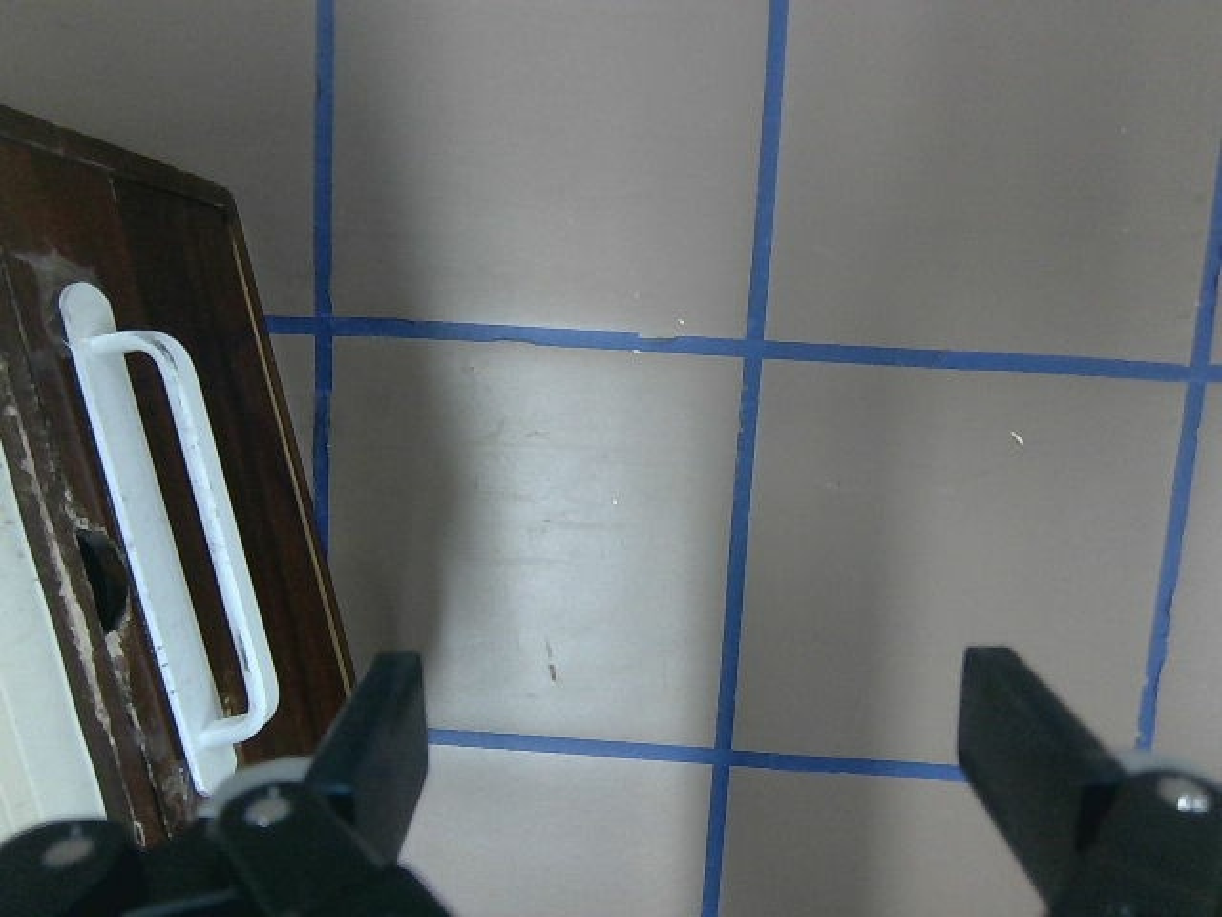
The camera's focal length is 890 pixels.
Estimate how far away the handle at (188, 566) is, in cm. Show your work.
Actual size ≈ 16.5 cm
Opposite edges: (124, 330), (237, 741)
Apparent size = sqrt((237 - 124)^2 + (741 - 330)^2) = 426 px
Depth = focal length * actual size / apparent size = 890 * 16.5 / 426 = 34.5 cm
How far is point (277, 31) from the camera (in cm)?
47.9
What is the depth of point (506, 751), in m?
0.528
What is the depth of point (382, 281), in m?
0.494
